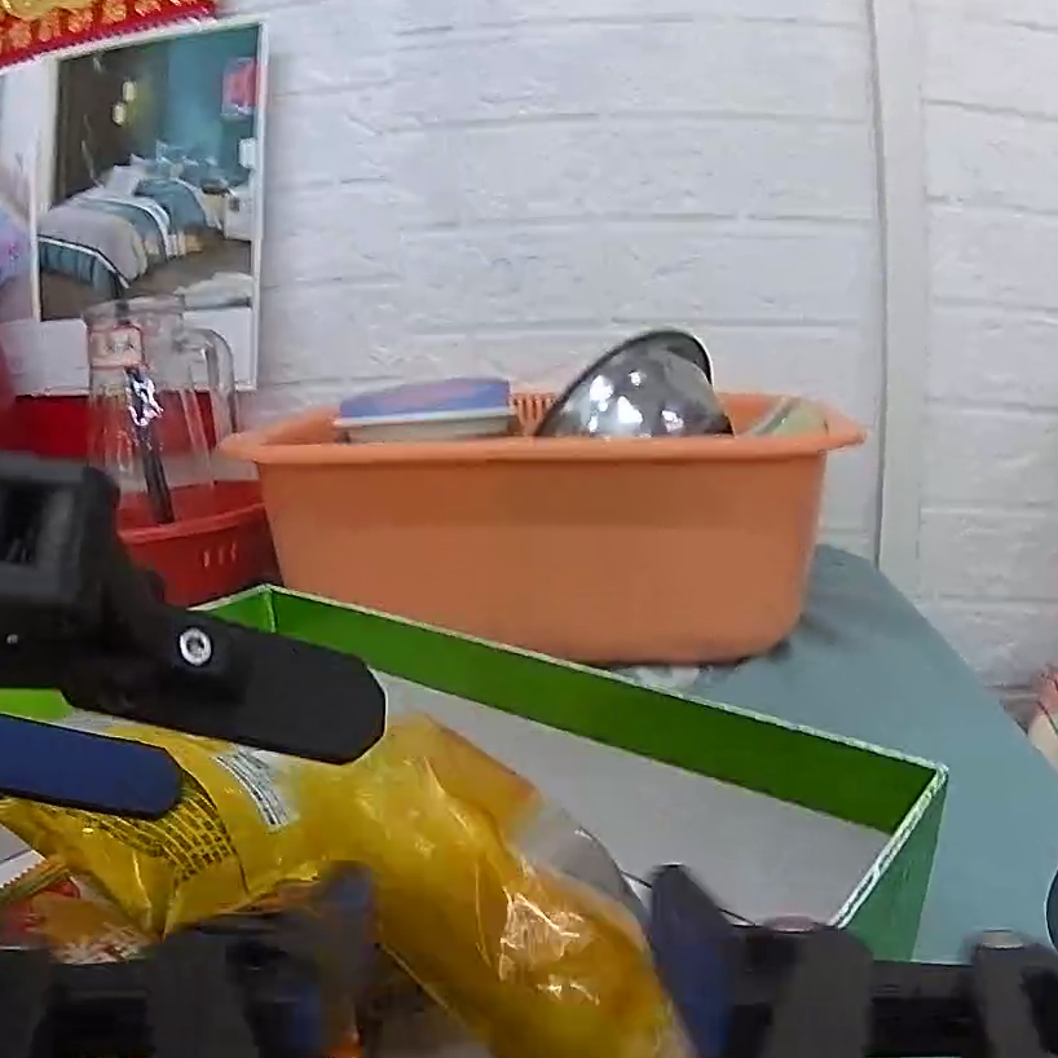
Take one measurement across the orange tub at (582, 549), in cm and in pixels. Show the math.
Physical size ≈ 27.3 cm
Opposite edges: (272, 534), (814, 538)
Size in pixels = √((814 − 272)² + (538 − 534)²) = 542 px
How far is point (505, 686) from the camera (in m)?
0.318
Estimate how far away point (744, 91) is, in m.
0.586
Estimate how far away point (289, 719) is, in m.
0.150
